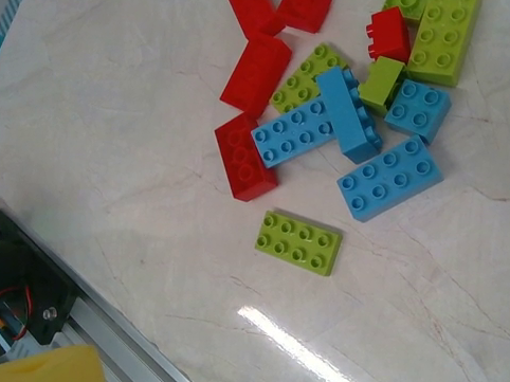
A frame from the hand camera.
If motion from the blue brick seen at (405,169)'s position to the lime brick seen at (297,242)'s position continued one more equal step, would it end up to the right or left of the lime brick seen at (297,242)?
left

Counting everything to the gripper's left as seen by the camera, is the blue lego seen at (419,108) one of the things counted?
no

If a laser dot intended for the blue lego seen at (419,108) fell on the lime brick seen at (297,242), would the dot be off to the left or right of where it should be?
left

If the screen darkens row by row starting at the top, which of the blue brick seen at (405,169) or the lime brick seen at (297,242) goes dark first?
the blue brick

